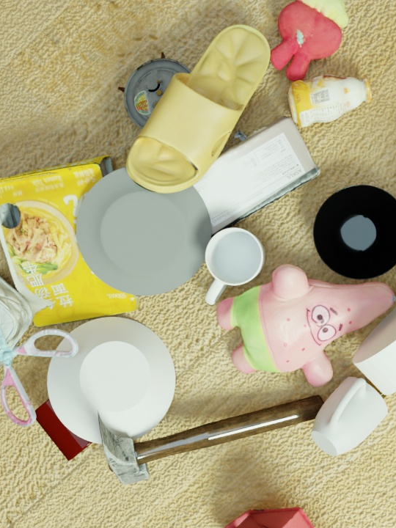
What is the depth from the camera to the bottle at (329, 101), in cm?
89.9
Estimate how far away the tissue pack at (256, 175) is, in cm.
91.7
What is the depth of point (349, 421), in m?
0.833
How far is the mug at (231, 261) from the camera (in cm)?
90.1
